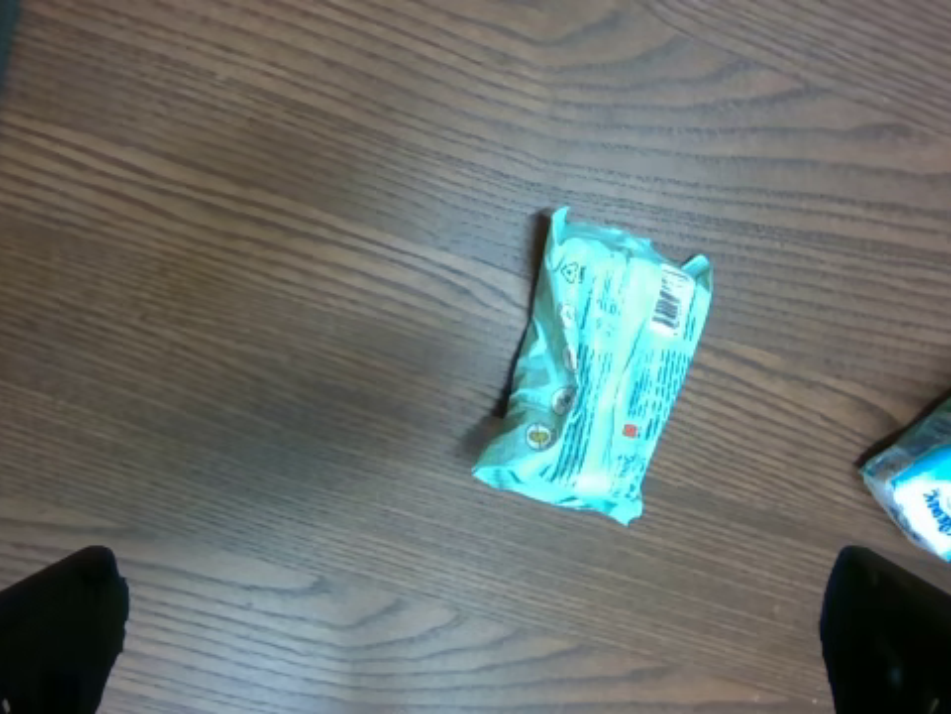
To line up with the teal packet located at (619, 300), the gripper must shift right.
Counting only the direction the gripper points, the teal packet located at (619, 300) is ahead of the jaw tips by 182 millimeters.
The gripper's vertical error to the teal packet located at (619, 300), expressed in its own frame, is 24 millimeters down.
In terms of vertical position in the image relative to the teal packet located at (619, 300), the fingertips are further down.
